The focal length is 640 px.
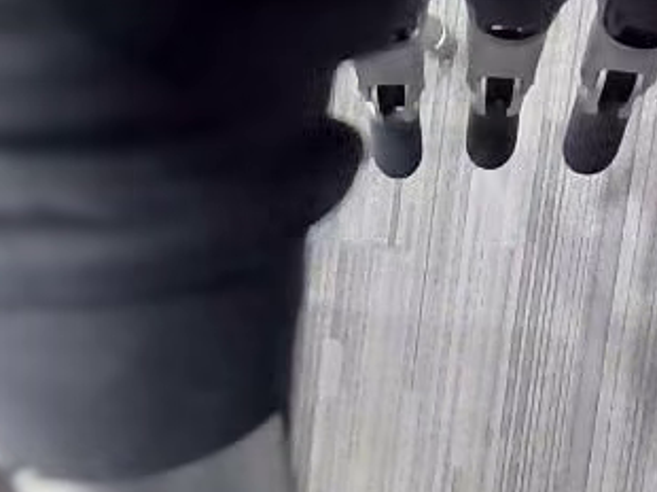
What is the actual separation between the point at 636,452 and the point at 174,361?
0.633m

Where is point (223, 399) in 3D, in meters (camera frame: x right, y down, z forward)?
(-0.011, 0.016, 0.067)

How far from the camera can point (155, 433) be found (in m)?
0.066

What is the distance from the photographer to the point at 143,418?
6.5 centimetres

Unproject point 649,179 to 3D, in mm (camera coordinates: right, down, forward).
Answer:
(308, -64, 595)

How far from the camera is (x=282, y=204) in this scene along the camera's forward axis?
6.2cm

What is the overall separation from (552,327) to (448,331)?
0.399 ft

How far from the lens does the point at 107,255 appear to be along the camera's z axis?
0.185 ft

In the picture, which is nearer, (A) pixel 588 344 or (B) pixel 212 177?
(B) pixel 212 177

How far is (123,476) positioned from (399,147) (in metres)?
0.165

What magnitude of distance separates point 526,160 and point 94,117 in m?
0.669

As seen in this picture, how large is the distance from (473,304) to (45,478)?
66.2 cm

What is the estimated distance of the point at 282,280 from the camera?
0.219 feet

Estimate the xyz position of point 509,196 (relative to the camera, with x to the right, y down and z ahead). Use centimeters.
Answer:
(19.6, -5.4, 68.2)

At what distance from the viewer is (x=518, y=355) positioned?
0.663 m

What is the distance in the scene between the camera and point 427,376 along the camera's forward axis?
0.730 m

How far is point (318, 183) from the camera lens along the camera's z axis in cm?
6.4

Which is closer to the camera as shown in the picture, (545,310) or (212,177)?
(212,177)

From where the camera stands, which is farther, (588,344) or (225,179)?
(588,344)

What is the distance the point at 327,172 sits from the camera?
65 mm

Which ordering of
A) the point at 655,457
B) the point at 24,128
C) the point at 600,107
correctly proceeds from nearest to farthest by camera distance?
the point at 24,128
the point at 600,107
the point at 655,457

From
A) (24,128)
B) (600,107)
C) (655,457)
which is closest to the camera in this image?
(24,128)

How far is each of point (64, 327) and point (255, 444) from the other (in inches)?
0.95
